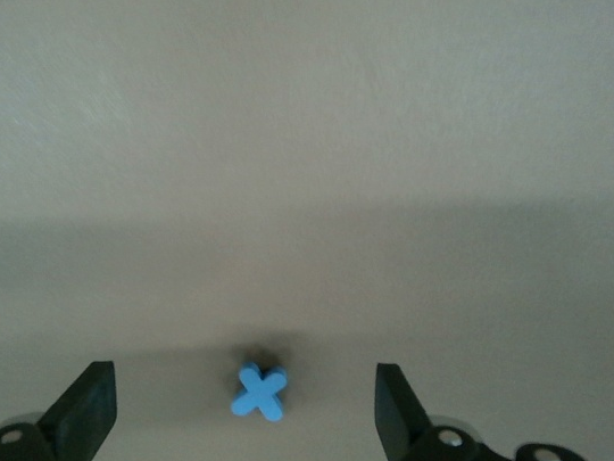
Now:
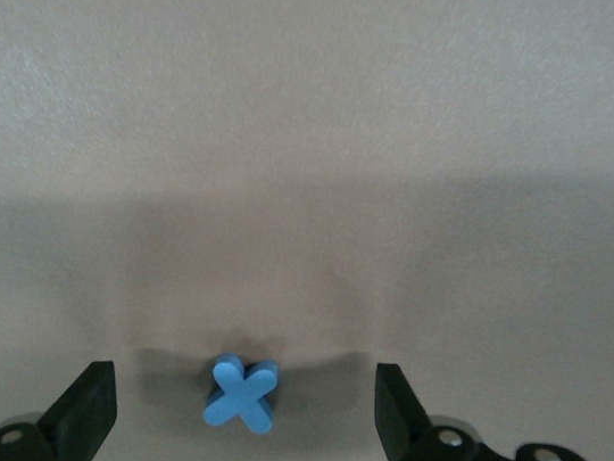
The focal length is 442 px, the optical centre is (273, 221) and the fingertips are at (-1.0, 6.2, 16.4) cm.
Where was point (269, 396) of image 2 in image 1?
[280, 392]
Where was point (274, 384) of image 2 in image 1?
[285, 383]
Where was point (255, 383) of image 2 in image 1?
[270, 383]
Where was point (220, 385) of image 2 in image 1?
[243, 385]
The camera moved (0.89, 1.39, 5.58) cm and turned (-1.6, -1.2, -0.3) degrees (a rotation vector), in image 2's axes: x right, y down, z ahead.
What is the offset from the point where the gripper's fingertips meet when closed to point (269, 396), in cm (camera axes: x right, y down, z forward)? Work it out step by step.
Same point in image 1: (280, 392)
Lens distortion: small
With the camera's turn undone = (280, 392) rotated by (1.6, 1.2, 0.3) degrees = (288, 378)
Disparity in x = 288 - 269 = 19 px
Pixels from centre = 288 - 273 = 15 px
Depth = (focal length * move right - pixels from centre * move ahead) / disparity = (442 * 0.89 - 15 * 5.58) / 19 = (393.38 - 83.7) / 19 = 309.68 / 19 = 16.3 cm
Right of the camera = (x - centre x) * depth / focal length = (269 - 273) * 16.3 / 442 = -0.1 cm
Down from the camera = (y - centre y) * depth / focal length = (396 - 221) * 16.3 / 442 = 6.5 cm
From the fingertips = (right, down, depth) - fingertips = (-0.1, 6.5, 16.3) - (-1.0, 6.2, 16.4) = (0.9, 0.3, -0.1) cm
If I closed now, would that point be between the fingertips? yes
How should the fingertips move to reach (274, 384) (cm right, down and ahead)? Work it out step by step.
Same point in image 1: (285, 383)
Lens distortion: small
With the camera's turn undone = (285, 383) rotated by (1.6, 1.2, 0.3) degrees = (293, 369)
Disparity in x = 293 - 274 = 19 px
Pixels from centre = 293 - 273 = 20 px
Depth = (focal length * move right - pixels from centre * move ahead) / disparity = (442 * 0.89 - 20 * 5.58) / 19 = (393.38 - 111.6) / 19 = 281.78 / 19 = 14.8 cm
Right of the camera = (x - centre x) * depth / focal length = (274 - 273) * 14.8 / 442 = 0.0 cm
Down from the camera = (y - centre y) * depth / focal length = (384 - 221) * 14.8 / 442 = 5.5 cm
From the fingertips = (right, down, depth) - fingertips = (0.0, 5.5, 14.8) - (-1.0, 6.2, 16.4) = (1.0, -0.7, -1.6) cm
If I closed now, would that point be between the fingertips? yes
